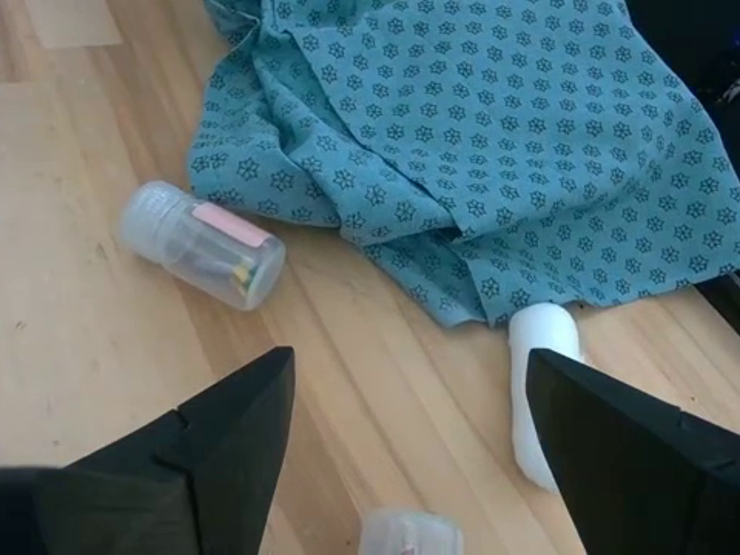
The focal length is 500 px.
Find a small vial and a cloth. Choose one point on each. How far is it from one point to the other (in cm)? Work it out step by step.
Small vial: pixel (185, 233), depth ≈ 19.5 cm
Cloth: pixel (480, 131), depth ≈ 26.5 cm
Difference in the image plane ≈ 14.5 cm
Depth difference = 26.5 - 19.5 = 7.0 cm
Straight-line distance = √(difference in the image plane² + depth difference²) = √(14.5² + 7.0²) = 16.1 cm
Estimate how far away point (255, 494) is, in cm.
7.9
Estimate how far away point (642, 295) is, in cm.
28.1
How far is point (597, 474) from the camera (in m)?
0.080
